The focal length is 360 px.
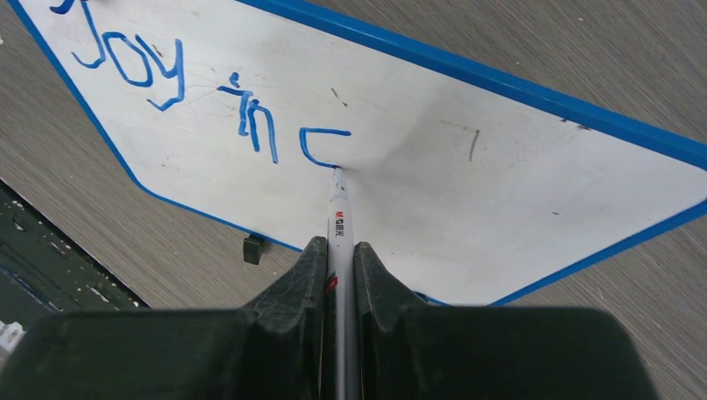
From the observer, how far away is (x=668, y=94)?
0.29 metres

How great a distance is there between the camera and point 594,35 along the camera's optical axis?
286 mm

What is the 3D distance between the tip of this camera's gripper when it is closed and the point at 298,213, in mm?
101

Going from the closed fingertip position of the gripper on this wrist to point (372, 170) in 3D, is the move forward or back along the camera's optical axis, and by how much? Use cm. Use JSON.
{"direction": "forward", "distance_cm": 2.9}

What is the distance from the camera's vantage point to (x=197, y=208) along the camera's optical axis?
0.29 meters

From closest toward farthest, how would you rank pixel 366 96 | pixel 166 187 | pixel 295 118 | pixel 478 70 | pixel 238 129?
pixel 478 70 → pixel 366 96 → pixel 295 118 → pixel 238 129 → pixel 166 187

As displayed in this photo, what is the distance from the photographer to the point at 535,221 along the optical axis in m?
0.17

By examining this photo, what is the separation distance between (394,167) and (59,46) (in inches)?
6.84

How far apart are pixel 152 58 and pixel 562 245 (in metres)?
0.21

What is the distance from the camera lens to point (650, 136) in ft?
0.38

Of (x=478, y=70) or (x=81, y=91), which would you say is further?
(x=81, y=91)

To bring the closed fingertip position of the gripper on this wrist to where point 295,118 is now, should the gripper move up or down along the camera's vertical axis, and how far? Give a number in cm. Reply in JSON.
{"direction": "up", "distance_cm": 5.7}

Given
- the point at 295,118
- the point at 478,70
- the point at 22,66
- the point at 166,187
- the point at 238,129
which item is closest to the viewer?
the point at 478,70

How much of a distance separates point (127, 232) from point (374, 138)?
27.8cm

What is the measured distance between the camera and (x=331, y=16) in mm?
119

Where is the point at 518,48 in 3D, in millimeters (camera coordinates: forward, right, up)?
(291, 138, 127)

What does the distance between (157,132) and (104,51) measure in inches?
2.17

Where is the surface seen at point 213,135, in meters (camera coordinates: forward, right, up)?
(0.198, -0.074, 0.038)

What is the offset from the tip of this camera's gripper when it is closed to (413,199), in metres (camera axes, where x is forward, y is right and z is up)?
(0.039, 0.036, 0.021)

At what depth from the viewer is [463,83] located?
0.401 ft

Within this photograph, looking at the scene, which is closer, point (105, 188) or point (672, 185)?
point (672, 185)

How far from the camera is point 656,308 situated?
12.42 inches

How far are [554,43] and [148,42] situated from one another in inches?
11.53

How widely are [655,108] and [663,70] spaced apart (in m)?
0.03

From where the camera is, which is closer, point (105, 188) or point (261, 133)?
point (261, 133)

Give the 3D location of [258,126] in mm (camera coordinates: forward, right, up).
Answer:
(178, -45, 39)

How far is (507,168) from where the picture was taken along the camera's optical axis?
148mm
